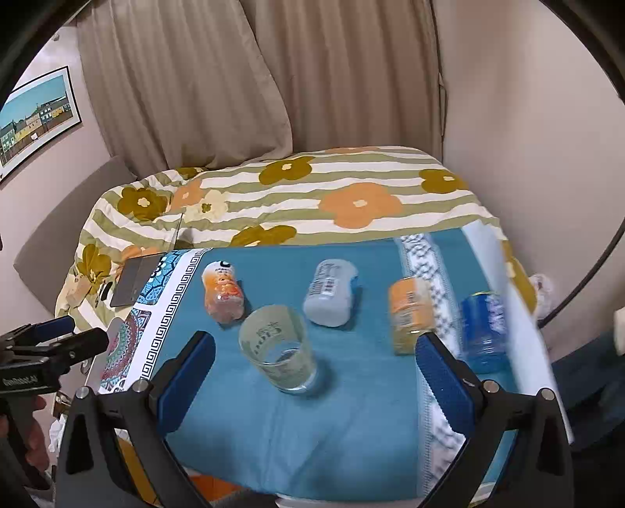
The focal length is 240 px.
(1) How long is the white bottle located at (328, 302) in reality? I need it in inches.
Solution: 3.5 in, roughly.
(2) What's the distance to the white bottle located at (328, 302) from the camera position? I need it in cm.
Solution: I'd say 28.6 cm.
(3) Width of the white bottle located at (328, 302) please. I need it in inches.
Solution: Somewhere near 2.2 in.
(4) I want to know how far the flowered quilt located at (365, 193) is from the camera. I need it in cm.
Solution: Depth: 87.1 cm.
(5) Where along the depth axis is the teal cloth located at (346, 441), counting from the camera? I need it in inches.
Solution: About 8.4 in from the camera.
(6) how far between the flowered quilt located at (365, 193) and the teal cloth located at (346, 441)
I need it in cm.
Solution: roughly 82.7 cm
